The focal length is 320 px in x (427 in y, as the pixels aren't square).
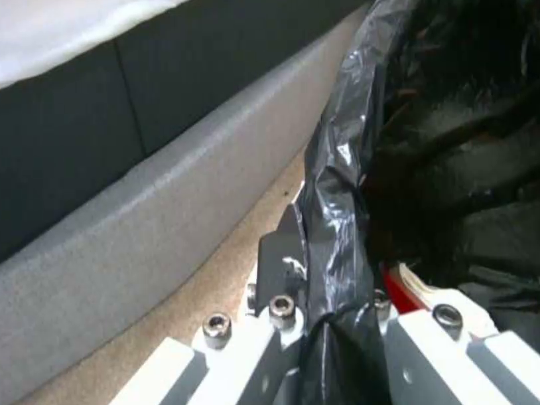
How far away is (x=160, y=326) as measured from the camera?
478 mm

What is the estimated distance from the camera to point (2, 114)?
0.942ft

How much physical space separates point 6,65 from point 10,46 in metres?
0.013

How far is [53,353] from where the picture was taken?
39.9 centimetres

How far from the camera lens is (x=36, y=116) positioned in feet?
1.013

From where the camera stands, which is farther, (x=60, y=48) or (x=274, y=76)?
(x=274, y=76)

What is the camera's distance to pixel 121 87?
361mm

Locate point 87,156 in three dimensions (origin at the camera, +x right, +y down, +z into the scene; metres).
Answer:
(-0.205, -0.039, 0.361)

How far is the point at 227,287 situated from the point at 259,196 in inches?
6.52

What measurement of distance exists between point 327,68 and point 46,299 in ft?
1.924

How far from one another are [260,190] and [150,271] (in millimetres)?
243

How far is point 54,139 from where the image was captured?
32.9cm

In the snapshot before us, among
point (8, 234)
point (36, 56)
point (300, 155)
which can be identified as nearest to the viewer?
point (36, 56)

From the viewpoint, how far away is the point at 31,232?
1.124 ft

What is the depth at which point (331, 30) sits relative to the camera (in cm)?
65.1

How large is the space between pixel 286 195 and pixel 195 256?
0.705 ft

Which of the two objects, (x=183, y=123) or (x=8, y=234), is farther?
(x=183, y=123)

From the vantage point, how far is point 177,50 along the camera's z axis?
391mm

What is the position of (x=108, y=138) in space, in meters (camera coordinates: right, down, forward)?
(-0.186, -0.055, 0.372)

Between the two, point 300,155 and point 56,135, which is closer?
point 56,135

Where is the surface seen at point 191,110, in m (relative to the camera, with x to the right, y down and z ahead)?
(-0.107, -0.094, 0.444)

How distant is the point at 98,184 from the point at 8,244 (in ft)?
0.326

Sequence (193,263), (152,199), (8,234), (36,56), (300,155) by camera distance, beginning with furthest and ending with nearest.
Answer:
(300,155) > (193,263) > (152,199) > (8,234) > (36,56)
